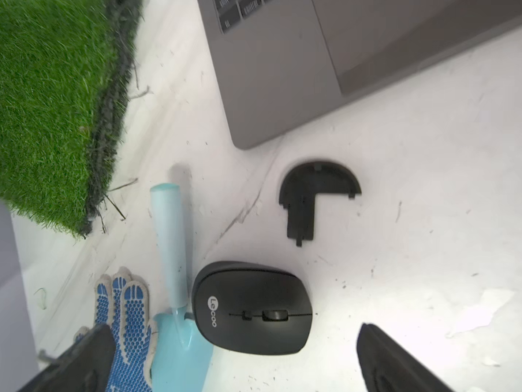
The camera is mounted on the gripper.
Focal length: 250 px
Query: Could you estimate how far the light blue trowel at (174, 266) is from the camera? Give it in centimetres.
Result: Around 21.3 centimetres.
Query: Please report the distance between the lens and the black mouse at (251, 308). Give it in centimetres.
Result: About 18.0 centimetres.
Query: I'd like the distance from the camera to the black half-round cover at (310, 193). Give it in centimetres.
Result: 17.8 centimetres, roughly.
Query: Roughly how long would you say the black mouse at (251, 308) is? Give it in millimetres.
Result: I'd say 92 millimetres.
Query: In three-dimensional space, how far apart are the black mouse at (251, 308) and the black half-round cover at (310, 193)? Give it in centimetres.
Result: Around 9.0 centimetres.
